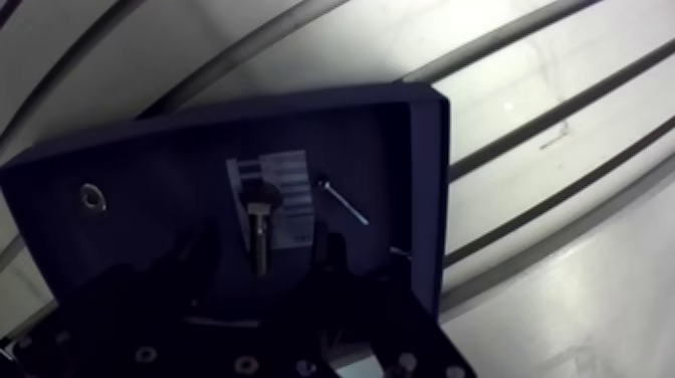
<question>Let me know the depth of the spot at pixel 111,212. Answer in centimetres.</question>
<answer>17.7</answer>
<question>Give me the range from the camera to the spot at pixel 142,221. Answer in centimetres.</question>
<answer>18.0</answer>
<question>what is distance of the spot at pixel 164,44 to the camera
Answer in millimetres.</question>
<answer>146</answer>
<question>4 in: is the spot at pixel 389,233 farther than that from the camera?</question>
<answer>Yes</answer>
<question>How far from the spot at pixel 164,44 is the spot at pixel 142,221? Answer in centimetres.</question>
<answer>8.9</answer>
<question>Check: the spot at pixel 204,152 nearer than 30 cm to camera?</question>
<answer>Yes</answer>
